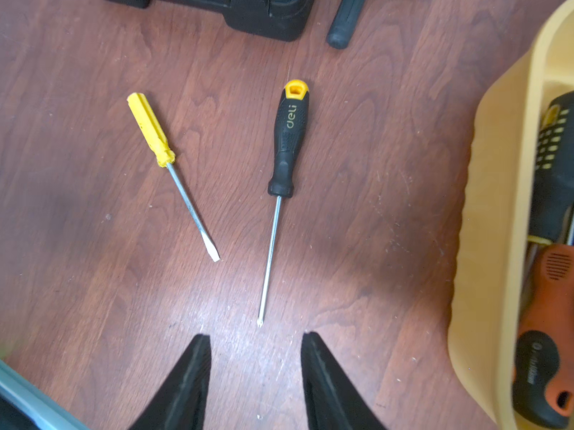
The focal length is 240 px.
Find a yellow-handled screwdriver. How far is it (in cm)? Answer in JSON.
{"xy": [139, 105], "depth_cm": 22.2}
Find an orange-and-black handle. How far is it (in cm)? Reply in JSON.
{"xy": [543, 369], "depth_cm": 14.0}
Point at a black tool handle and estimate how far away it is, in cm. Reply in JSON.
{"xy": [342, 29], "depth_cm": 19.9}
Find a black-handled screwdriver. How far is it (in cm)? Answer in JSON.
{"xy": [292, 112], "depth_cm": 19.1}
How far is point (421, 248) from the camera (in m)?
0.182
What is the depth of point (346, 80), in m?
0.205
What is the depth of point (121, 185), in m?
0.231
